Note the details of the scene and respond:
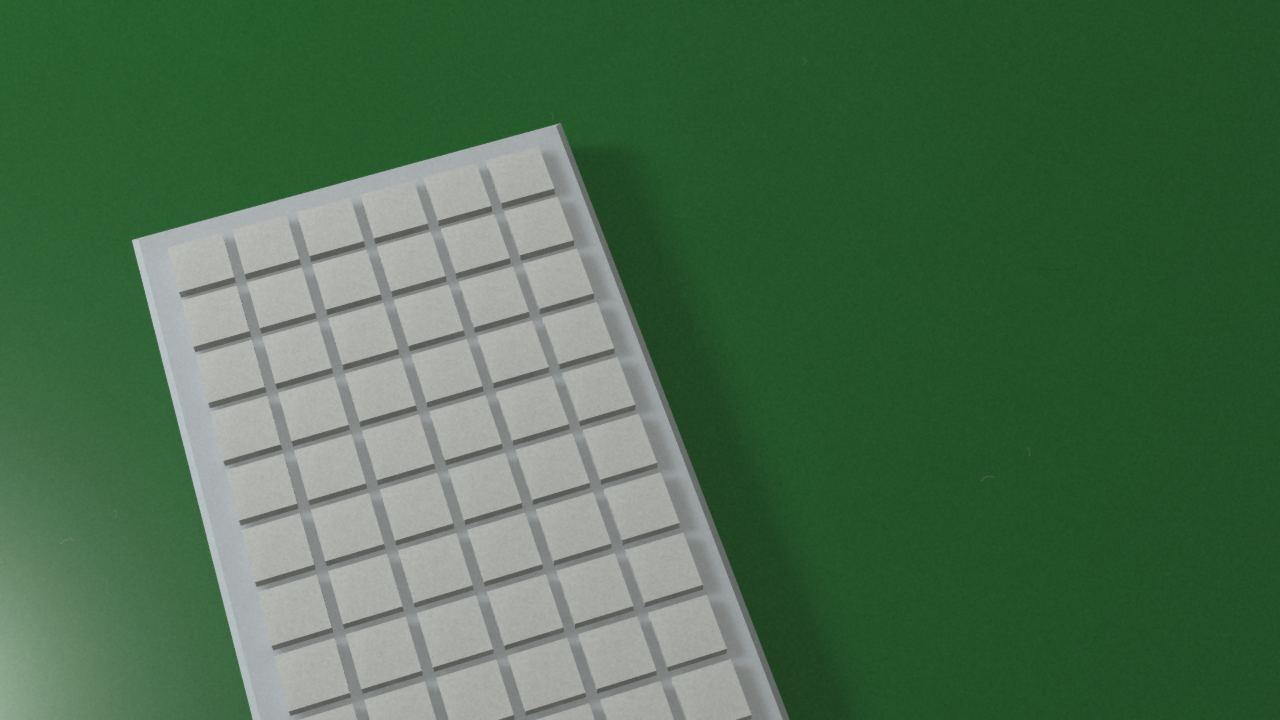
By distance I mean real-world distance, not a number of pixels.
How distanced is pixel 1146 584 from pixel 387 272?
227 mm

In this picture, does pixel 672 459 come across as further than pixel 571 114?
No

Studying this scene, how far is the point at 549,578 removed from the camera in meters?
0.59

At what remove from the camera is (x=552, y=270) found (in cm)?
63.6

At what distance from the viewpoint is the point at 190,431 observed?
24.22 inches

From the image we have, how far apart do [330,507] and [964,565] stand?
171mm

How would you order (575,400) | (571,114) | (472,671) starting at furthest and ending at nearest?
(571,114)
(575,400)
(472,671)

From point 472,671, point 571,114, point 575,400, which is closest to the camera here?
point 472,671

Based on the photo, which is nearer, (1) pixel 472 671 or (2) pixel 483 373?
(1) pixel 472 671

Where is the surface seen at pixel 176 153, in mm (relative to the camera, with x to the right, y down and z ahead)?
(-140, -63, 681)

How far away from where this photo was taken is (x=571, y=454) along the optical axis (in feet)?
1.99

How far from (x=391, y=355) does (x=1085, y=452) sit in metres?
0.20

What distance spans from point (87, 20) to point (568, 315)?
0.20 meters

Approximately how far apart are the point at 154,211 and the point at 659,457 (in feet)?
0.58

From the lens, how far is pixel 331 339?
0.63m

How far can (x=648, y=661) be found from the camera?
1.885 feet

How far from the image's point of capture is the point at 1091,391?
2.075 feet

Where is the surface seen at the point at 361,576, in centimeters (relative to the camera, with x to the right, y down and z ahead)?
(-7.3, 5.7, 58.8)

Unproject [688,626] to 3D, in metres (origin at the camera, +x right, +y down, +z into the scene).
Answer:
(0.013, 0.069, 0.579)

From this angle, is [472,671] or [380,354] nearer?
[472,671]

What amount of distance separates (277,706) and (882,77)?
0.882 feet

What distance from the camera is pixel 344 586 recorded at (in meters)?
0.59

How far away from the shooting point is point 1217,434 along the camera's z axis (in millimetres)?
625
